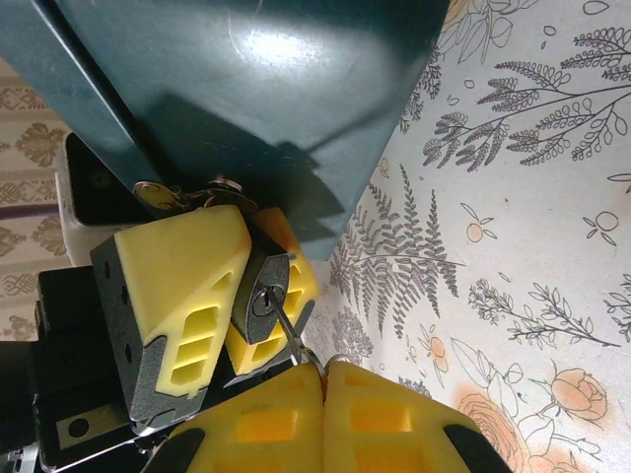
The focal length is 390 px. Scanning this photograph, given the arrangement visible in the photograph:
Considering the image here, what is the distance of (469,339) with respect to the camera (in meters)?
0.168

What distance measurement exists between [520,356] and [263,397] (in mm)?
113

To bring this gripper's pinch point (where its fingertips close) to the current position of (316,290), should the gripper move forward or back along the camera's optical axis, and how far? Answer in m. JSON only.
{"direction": "forward", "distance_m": 0.036}

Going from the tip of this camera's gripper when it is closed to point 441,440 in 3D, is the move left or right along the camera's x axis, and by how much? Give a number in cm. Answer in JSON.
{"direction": "right", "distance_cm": 1.8}

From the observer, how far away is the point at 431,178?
0.582 ft

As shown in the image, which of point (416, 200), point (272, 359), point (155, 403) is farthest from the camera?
point (416, 200)

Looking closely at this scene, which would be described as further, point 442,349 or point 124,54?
point 442,349

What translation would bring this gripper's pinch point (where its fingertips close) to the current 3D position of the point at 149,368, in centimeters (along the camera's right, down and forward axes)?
(-4.7, 0.0, 1.1)

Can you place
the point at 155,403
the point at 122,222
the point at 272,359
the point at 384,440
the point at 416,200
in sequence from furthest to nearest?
the point at 416,200, the point at 122,222, the point at 272,359, the point at 155,403, the point at 384,440

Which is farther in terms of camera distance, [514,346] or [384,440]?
[514,346]

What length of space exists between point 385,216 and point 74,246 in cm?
15.6

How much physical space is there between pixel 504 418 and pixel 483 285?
55mm

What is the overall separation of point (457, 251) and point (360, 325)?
125 mm

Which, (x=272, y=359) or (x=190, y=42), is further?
(x=272, y=359)

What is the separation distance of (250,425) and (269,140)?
6.0 cm

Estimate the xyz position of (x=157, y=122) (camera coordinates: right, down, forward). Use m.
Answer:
(-0.036, -0.025, 0.086)

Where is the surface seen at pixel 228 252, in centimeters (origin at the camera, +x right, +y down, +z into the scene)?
(-2.4, 0.4, 10.1)

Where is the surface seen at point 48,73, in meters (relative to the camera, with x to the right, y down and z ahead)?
(-0.050, -0.030, 0.071)

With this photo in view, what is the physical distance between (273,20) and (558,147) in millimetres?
99

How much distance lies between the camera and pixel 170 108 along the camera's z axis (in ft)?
0.265

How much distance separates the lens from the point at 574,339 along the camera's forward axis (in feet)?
0.399

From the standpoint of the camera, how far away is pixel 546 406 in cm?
13.5

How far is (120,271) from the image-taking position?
4.25 inches

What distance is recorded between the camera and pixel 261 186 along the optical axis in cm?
11.2

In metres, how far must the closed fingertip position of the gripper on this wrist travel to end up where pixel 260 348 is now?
0.045

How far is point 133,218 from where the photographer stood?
17.2 centimetres

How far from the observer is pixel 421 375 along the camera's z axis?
20.9 cm
